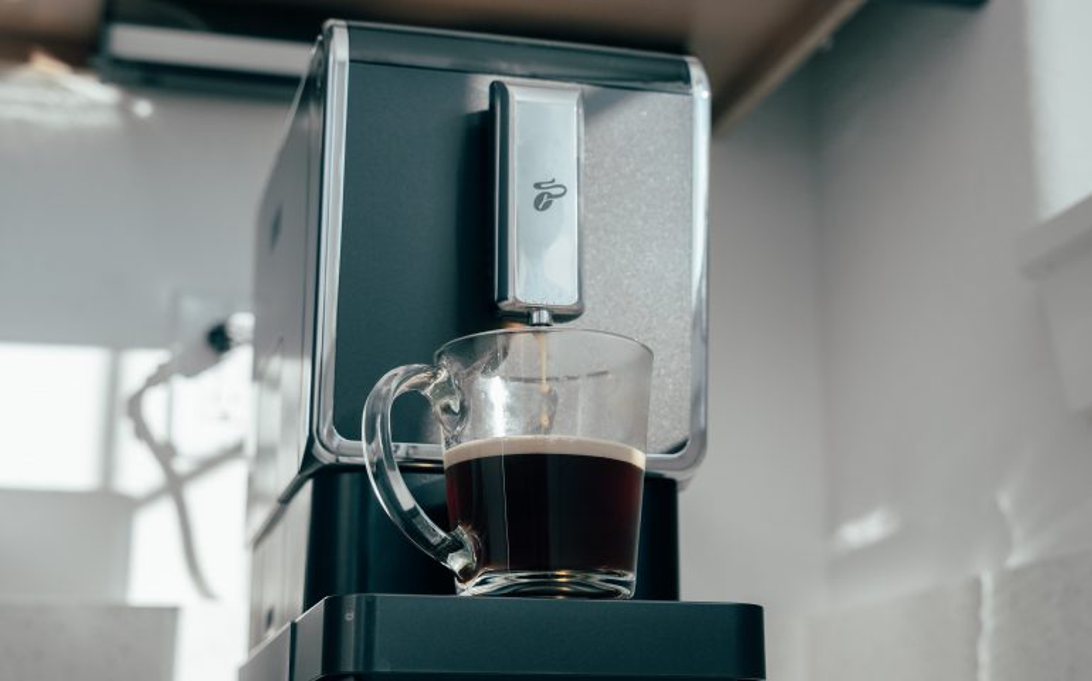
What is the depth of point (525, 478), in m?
0.82
